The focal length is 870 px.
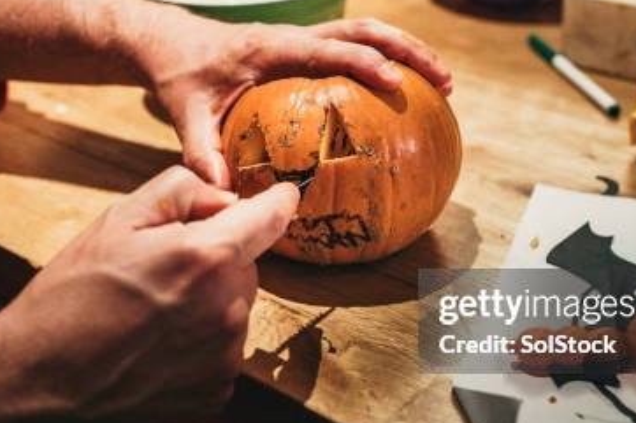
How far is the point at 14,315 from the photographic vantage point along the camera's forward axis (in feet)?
2.39

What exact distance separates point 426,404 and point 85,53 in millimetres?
689

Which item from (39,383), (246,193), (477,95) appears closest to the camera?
(39,383)

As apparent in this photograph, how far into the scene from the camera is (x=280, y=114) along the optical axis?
2.87ft

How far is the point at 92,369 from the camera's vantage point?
2.35 feet

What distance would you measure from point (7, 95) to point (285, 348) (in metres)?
0.79

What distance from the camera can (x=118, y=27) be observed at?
1.12 metres

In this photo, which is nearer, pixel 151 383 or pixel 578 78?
pixel 151 383

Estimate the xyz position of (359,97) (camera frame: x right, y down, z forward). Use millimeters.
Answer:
(42, -115, 880)

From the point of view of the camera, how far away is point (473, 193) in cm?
105

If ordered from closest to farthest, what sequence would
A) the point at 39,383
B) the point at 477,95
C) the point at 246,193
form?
1. the point at 39,383
2. the point at 246,193
3. the point at 477,95

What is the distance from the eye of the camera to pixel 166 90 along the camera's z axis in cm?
104

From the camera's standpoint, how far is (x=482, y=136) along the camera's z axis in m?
1.18

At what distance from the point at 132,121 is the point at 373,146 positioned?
1.74ft

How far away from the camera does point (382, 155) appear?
0.87 meters

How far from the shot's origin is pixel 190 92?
39.9 inches

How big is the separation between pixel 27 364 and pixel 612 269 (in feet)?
1.87

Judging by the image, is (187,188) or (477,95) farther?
(477,95)

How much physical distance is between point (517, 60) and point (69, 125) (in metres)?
0.70

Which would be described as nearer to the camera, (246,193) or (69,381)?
(69,381)

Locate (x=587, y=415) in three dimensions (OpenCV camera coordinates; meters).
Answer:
(0.22, 0.17, 0.72)

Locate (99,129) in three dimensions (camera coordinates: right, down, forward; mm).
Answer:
(-316, -119, 1260)

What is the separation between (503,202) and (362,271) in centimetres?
21
